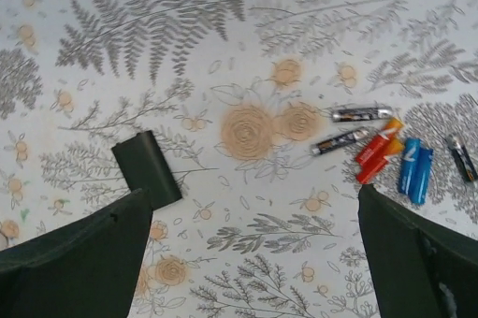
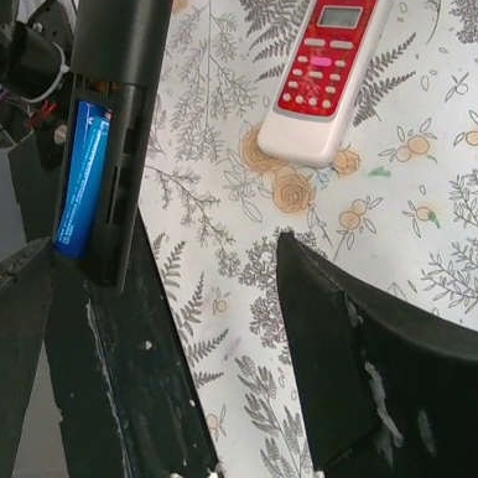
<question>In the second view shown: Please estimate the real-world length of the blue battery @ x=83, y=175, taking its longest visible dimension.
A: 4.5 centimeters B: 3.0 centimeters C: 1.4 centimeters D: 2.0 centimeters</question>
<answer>A: 4.5 centimeters</answer>
